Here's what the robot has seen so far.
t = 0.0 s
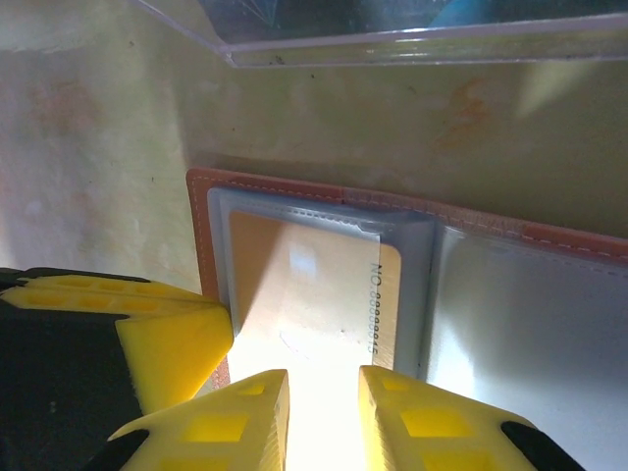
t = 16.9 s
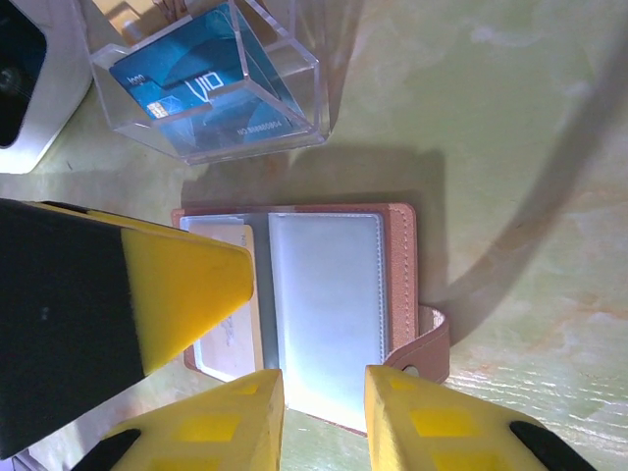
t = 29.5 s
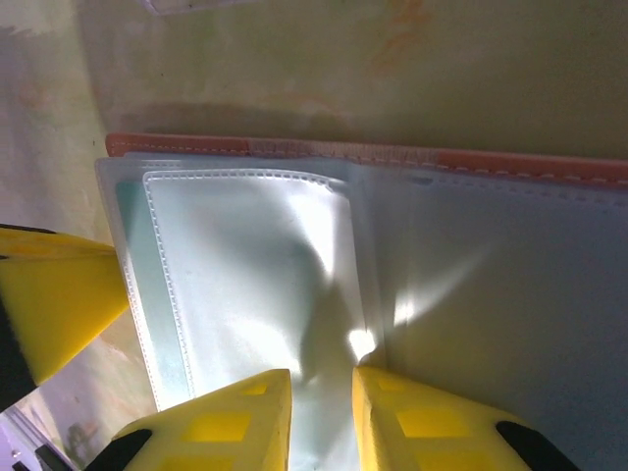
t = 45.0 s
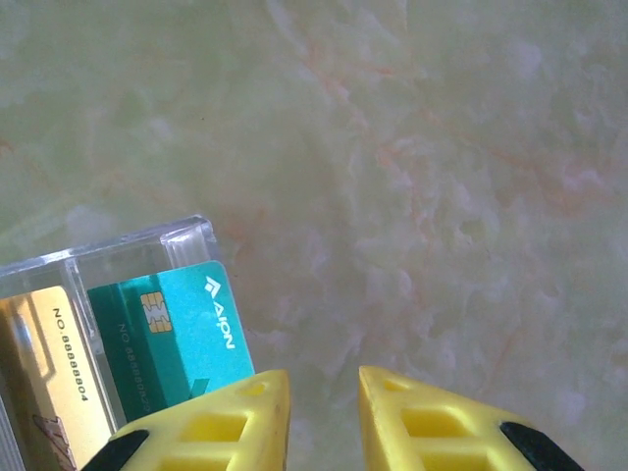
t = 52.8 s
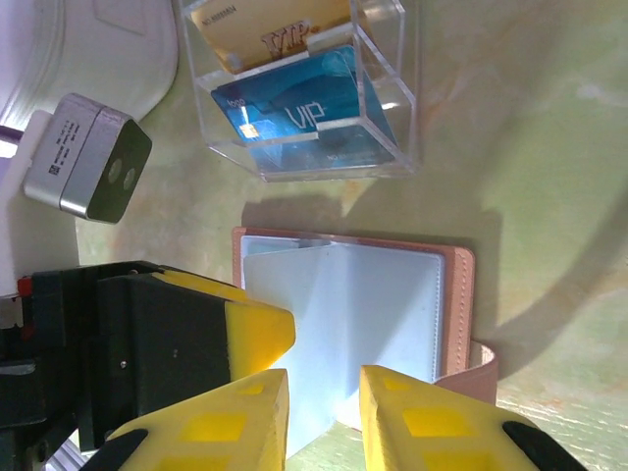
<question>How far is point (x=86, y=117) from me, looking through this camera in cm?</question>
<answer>The depth is 13.8 centimeters.</answer>
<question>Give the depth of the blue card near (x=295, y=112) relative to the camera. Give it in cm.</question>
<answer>Around 18.3 centimeters.</answer>
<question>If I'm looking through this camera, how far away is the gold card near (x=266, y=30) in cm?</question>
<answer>I'd estimate 17.4 centimeters.</answer>
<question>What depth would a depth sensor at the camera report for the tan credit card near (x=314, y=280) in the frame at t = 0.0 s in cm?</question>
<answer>Looks like 9.9 centimeters.</answer>
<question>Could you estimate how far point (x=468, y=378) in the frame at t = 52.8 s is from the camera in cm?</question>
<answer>It's roughly 13.7 centimeters from the lens.</answer>
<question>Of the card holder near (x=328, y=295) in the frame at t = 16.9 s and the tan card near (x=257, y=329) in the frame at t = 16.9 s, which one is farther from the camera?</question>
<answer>The tan card is further.</answer>
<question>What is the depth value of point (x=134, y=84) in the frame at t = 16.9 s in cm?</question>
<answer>Roughly 18.4 centimeters.</answer>
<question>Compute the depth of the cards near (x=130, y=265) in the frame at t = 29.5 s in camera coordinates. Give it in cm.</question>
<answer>11.2 centimeters.</answer>
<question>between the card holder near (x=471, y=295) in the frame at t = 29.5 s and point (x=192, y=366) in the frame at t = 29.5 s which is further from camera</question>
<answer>I'd go with point (x=192, y=366) in the frame at t = 29.5 s.</answer>
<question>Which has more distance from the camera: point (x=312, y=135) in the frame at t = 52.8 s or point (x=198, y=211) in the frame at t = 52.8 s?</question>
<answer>It's point (x=198, y=211) in the frame at t = 52.8 s.</answer>
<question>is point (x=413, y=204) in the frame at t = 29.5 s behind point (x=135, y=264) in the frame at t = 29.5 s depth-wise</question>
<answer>nope</answer>
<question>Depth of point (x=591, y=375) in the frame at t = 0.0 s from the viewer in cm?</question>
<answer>It's roughly 7.1 centimeters from the lens.</answer>
